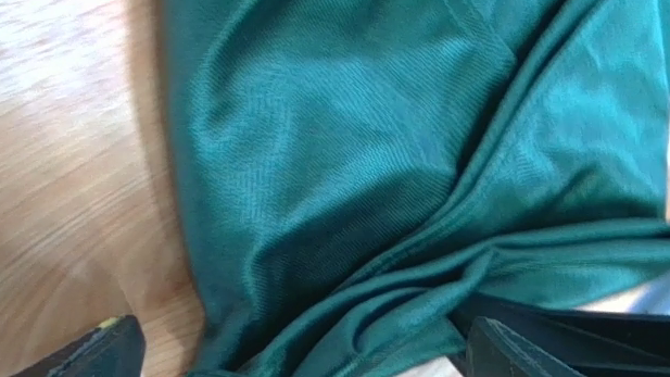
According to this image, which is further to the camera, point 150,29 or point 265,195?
point 265,195

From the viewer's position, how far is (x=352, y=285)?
7.33 inches

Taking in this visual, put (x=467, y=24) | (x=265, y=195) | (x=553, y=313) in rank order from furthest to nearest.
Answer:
(x=553, y=313) → (x=467, y=24) → (x=265, y=195)

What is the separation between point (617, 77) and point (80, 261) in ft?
0.64

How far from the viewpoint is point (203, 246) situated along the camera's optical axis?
0.15 meters

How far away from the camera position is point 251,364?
16.7 centimetres

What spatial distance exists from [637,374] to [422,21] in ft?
0.37

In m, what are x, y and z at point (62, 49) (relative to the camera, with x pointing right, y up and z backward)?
(-0.048, 0.024, -0.124)

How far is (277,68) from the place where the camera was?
0.16 meters

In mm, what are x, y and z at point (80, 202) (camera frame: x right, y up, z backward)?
(-49, -3, -134)

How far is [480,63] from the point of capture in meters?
0.21

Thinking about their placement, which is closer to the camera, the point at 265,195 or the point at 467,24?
the point at 265,195

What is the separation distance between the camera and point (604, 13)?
0.761 feet

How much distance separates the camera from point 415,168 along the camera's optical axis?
0.19 metres

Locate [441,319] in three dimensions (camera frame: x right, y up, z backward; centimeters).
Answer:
(3.2, -4.0, -21.2)

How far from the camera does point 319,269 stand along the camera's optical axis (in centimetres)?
18.2

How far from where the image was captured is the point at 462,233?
0.702 ft

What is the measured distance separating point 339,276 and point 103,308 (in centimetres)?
6.6

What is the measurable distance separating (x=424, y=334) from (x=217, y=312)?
0.240 ft

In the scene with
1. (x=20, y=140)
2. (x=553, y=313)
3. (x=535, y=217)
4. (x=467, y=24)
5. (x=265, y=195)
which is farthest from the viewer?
(x=535, y=217)

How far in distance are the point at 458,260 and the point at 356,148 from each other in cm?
5.4

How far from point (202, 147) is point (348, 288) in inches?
2.34
